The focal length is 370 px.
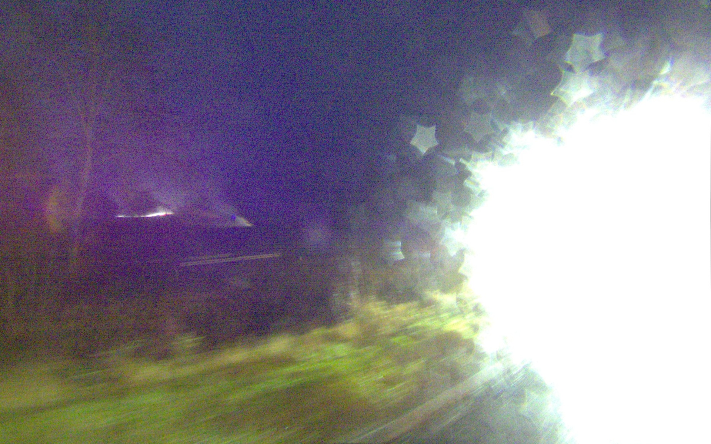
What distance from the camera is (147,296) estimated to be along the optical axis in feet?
71.8

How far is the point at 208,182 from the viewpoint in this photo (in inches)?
944

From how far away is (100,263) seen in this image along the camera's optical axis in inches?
843

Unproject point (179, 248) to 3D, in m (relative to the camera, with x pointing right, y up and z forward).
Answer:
(-27.79, -4.75, 59.44)

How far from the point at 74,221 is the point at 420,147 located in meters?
23.2

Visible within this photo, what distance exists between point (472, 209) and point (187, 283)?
34235 millimetres

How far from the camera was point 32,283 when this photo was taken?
53.9 ft

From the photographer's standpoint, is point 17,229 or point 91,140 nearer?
point 17,229

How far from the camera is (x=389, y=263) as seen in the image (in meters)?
23.8

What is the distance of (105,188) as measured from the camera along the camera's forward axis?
20794 millimetres

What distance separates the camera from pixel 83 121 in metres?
22.5

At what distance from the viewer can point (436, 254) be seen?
24.0 metres

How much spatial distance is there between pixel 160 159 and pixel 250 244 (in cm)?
4251

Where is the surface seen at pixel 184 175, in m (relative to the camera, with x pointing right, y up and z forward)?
(-10.61, 2.60, 23.50)

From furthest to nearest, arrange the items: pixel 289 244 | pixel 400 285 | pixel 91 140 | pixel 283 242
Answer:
pixel 283 242, pixel 289 244, pixel 91 140, pixel 400 285

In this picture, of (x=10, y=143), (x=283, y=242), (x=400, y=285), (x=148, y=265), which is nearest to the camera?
(x=400, y=285)

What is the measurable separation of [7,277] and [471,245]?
79.3ft

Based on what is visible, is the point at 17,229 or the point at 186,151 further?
the point at 186,151

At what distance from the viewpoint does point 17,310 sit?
1731cm

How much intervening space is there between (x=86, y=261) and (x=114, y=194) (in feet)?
12.8

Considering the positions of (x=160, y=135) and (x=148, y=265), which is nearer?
(x=160, y=135)

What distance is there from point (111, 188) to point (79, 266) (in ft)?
16.7

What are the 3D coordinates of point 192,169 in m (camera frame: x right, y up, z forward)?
(-10.76, 3.14, 24.92)
